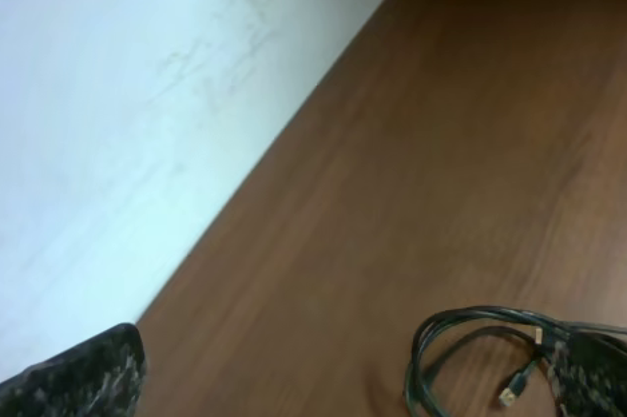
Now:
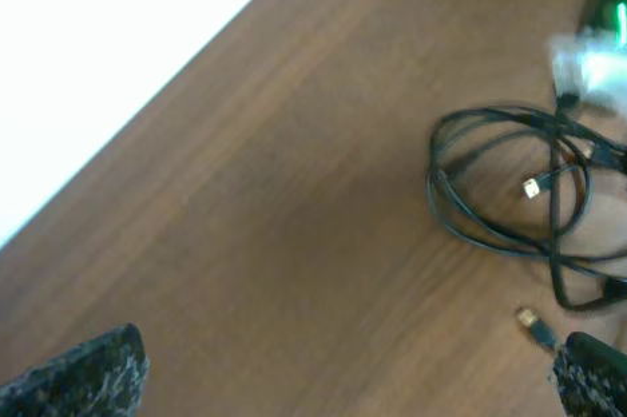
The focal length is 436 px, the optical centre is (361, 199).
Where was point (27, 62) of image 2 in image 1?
out of view
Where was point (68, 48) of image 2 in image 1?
[9, 349]
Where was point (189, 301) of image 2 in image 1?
out of view
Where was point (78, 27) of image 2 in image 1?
[20, 326]
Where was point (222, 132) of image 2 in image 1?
[179, 393]
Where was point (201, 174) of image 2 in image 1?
out of view
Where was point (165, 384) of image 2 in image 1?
out of view
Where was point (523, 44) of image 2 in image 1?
[454, 241]
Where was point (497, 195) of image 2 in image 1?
[472, 407]
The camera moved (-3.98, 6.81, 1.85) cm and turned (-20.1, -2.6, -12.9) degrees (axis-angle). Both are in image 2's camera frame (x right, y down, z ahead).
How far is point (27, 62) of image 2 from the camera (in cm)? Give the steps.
Match in image 1: out of view, so can't triangulate
Depth by eye ≈ 42.3 cm
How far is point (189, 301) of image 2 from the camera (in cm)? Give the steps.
Match in image 1: out of view, so can't triangulate
Depth by eye ≈ 44.7 cm
